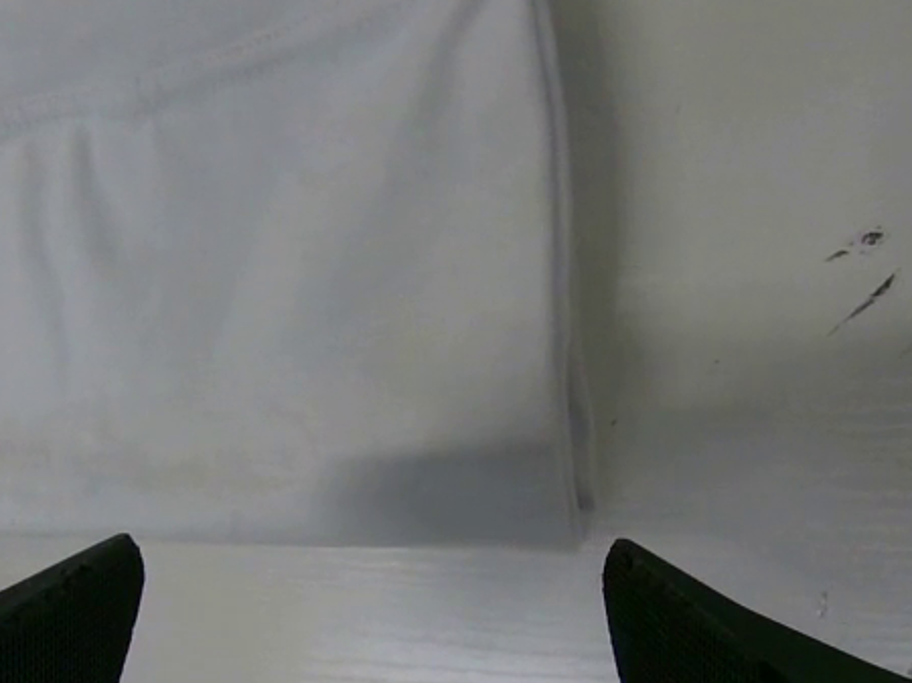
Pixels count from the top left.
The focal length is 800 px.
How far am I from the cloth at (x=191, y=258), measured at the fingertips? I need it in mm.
115

